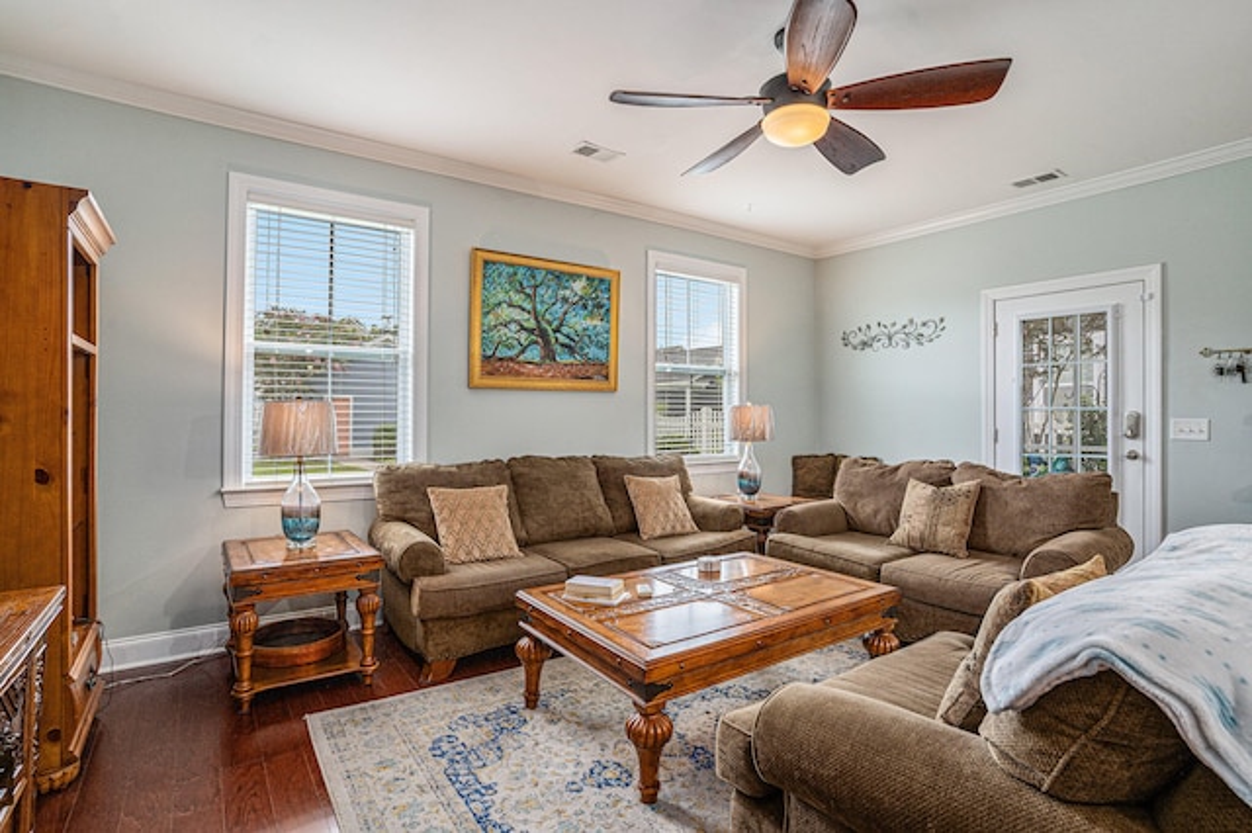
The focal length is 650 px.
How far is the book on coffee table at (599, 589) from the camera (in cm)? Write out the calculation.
Opposite edges: (563, 589), (628, 593)
Physical span ~ 25.2 cm
Span in pixels = sqrt((628 - 563)**2 + (593 - 589)**2) = 65 px
Distance = focal length * physical span / span in pixels = 650 * 25.2 / 65 = 252.0 cm
